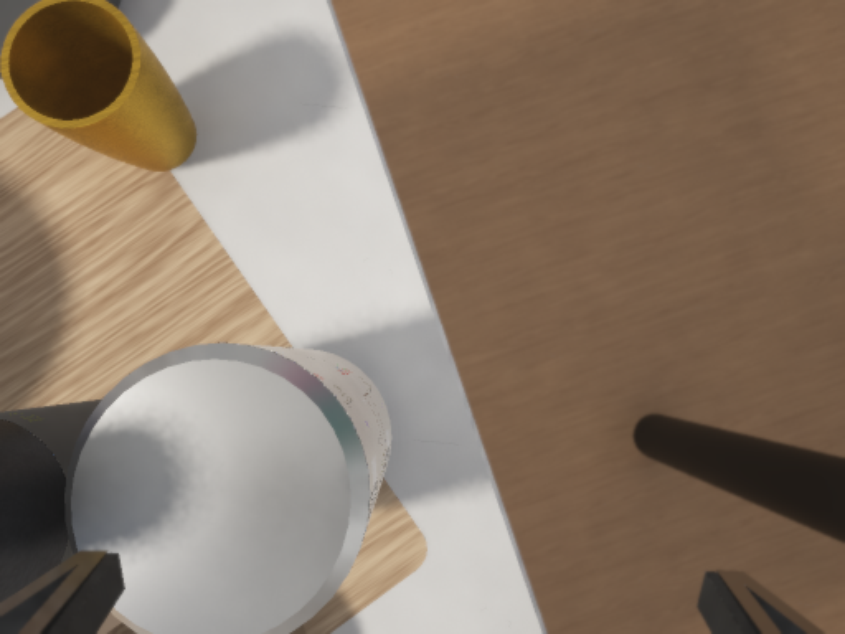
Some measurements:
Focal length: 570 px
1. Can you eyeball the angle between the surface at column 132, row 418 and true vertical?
90 deg
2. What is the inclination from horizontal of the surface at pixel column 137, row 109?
88 deg
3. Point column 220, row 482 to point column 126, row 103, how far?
13.3 cm
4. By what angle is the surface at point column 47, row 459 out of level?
90 deg
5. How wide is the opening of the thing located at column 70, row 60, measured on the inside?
4.1 cm
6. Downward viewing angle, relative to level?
86 deg
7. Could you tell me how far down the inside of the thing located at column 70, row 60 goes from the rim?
6.0 cm
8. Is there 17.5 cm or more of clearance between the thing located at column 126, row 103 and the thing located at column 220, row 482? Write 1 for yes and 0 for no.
0
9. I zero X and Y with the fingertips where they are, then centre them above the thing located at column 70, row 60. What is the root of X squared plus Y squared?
17.7 cm
